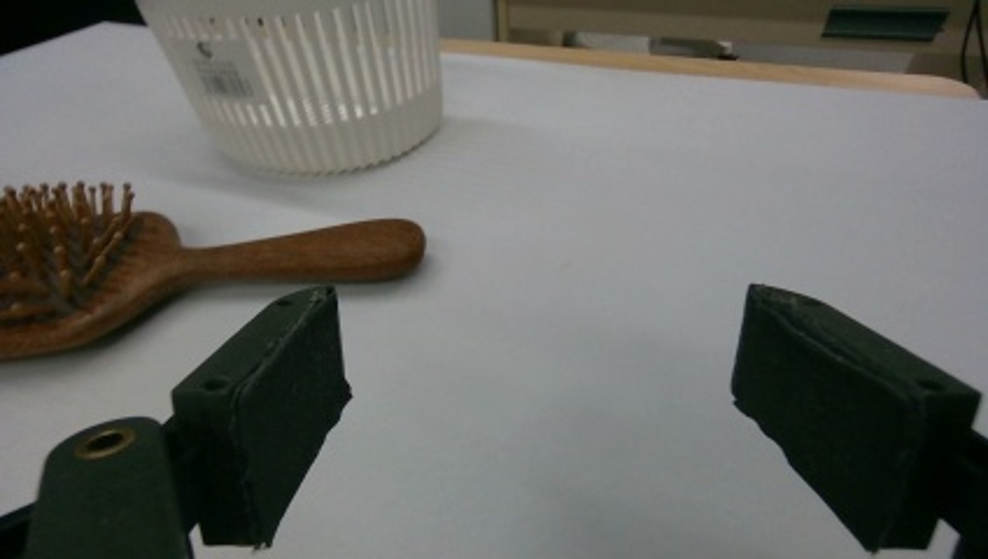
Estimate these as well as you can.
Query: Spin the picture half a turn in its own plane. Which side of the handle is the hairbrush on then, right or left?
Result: Right
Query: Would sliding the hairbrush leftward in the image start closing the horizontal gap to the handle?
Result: No
